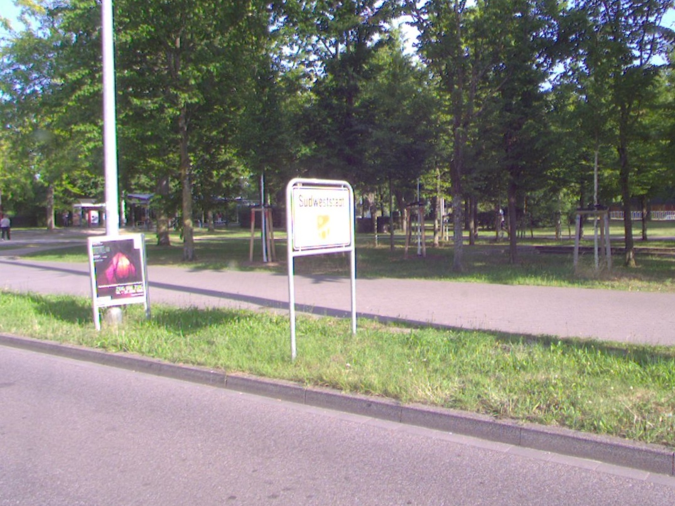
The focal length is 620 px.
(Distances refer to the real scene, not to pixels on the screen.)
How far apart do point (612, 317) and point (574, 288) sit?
2497mm

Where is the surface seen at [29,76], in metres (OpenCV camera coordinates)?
(-10.21, -5.72, 22.15)

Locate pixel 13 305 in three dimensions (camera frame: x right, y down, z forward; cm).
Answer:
(-508, 79, 1065)

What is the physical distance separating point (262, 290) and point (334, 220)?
487 centimetres

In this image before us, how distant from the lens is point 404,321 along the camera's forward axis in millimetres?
7659

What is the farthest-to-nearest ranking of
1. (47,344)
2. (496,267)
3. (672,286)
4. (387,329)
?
(496,267)
(672,286)
(47,344)
(387,329)

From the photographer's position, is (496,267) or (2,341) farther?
(496,267)

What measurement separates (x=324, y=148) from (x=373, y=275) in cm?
321

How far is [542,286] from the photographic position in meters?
10.2

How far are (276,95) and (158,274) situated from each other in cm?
540

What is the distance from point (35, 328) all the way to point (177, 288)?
11.1ft

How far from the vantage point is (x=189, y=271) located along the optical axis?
14.9 metres

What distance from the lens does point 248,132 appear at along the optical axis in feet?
53.7

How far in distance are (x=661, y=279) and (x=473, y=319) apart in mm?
5336

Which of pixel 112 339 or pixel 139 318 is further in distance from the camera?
pixel 139 318

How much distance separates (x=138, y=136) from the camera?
17.7 m

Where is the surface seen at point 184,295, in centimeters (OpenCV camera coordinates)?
(-259, 69, 1113)

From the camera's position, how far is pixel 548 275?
36.8 feet

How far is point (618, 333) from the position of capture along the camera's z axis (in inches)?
257

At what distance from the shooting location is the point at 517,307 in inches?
326

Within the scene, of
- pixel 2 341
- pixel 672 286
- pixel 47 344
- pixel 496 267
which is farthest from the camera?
pixel 496 267

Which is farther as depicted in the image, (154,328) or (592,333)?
(154,328)

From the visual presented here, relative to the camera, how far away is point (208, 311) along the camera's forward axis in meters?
9.03
